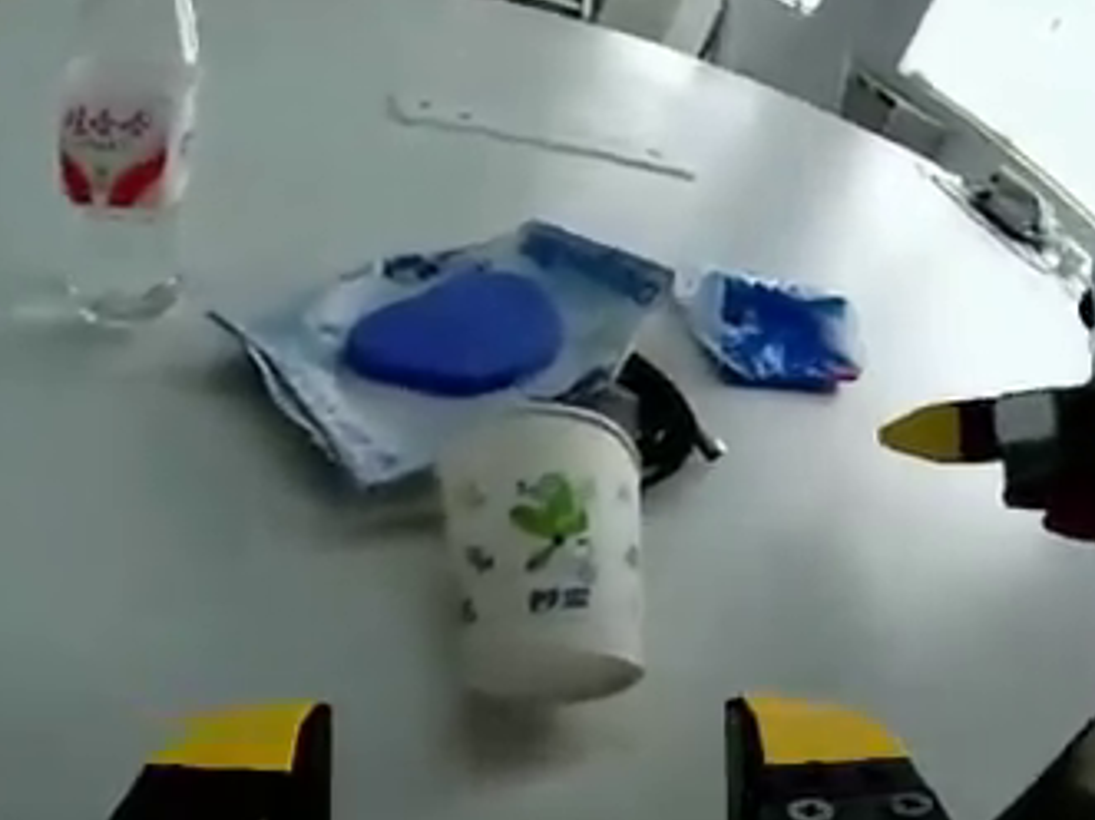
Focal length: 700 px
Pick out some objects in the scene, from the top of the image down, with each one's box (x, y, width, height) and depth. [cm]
- blue white plastic packet: [212, 222, 463, 267], 35.4 cm
- blue white plastic packet: [681, 271, 179, 122], 43.3 cm
- blue oval object: [344, 271, 222, 126], 30.6 cm
- white paper cup: [437, 403, 208, 298], 19.9 cm

